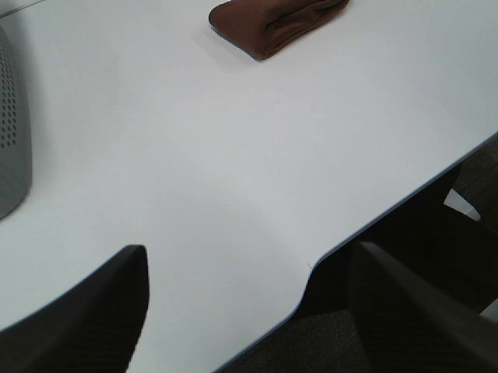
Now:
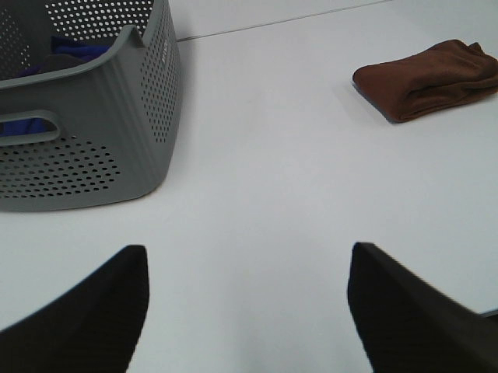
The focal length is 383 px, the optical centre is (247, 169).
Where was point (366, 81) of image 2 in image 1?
[223, 22]
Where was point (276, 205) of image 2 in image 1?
[166, 177]
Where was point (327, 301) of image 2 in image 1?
[239, 256]
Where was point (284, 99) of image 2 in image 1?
[144, 60]
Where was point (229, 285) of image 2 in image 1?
hidden
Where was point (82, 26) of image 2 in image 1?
out of view
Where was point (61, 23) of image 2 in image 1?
out of view
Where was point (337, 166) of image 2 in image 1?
[217, 119]
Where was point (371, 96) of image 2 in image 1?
[232, 37]
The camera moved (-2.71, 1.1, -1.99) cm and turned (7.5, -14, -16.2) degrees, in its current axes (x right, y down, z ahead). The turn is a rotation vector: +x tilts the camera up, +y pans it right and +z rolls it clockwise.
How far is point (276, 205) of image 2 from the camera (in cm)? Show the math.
Same point in image 1: (166, 177)
Lens distortion: small
With the camera's turn undone = (166, 177) rotated by (-7.5, 14, 16.2) degrees = (253, 217)
Disparity in x = 253 - 276 = -23 px
Pixels from centre = 253 - 247 = 6 px
Depth = (focal length * move right - pixels from centre * move ahead) / disparity = (383 * (-2.71) - 6 * (-1.99)) / (-23) = (-1037.93 - (-11.94)) / (-23) = -1025.99 / (-23) = 44.6 cm
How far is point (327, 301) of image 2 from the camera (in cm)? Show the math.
Same point in image 1: (239, 256)
Lens distortion: small
With the camera's turn undone = (239, 256) rotated by (-7.5, 14, 16.2) degrees = (301, 320)
Disparity in x = 301 - 327 = -26 px
Pixels from centre = 301 - 247 = 54 px
Depth = (focal length * move right - pixels from centre * move ahead) / disparity = (383 * (-2.71) - 54 * (-1.99)) / (-26) = (-1037.93 - (-107.46)) / (-26) = -930.47 / (-26) = 35.8 cm
